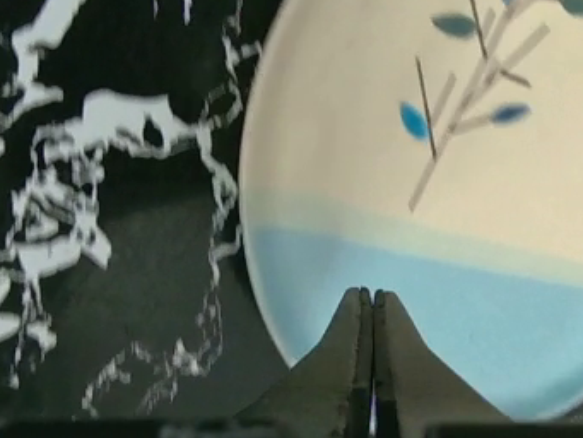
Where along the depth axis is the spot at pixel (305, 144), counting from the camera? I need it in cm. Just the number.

16.5

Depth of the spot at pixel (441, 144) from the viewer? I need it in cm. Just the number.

18.1

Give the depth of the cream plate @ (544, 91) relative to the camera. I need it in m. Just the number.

0.186

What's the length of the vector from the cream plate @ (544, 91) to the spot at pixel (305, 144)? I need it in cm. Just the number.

7.5

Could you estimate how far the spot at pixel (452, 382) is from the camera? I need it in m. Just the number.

0.091

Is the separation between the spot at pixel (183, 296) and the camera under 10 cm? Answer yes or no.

no

